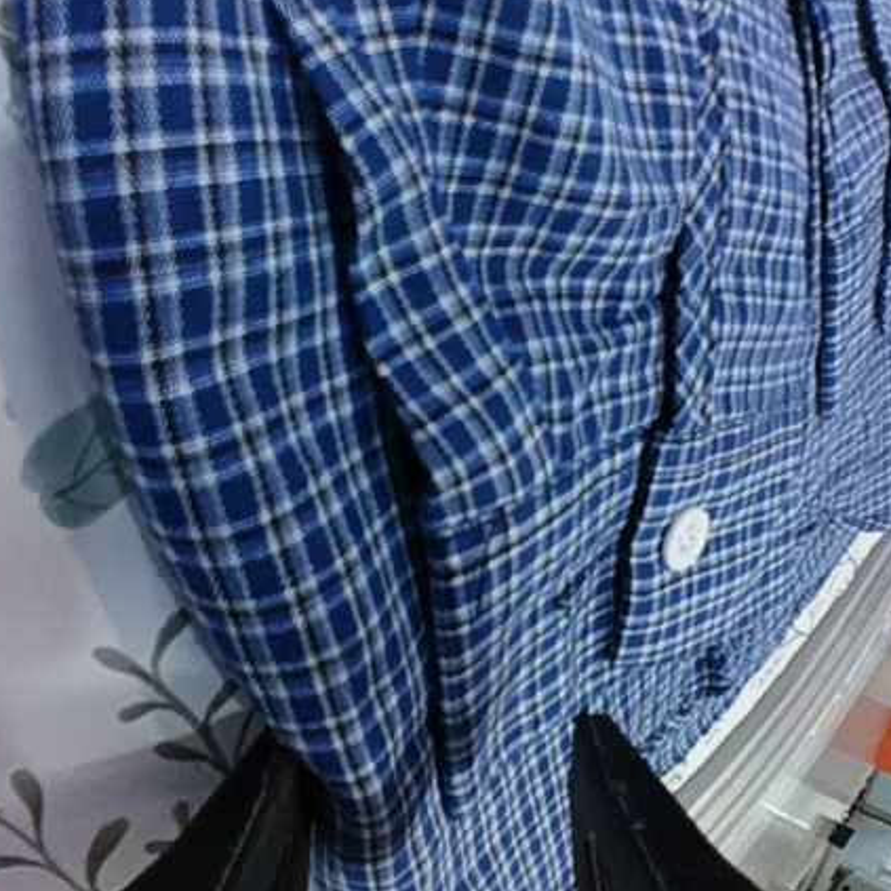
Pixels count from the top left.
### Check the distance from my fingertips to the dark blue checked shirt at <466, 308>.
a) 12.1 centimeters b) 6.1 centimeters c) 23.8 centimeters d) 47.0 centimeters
b

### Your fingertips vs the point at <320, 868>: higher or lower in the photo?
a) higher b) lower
a

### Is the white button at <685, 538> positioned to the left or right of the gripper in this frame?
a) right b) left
a

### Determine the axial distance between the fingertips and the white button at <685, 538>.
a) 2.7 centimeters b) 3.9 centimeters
b

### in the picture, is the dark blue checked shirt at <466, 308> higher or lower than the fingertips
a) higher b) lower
a

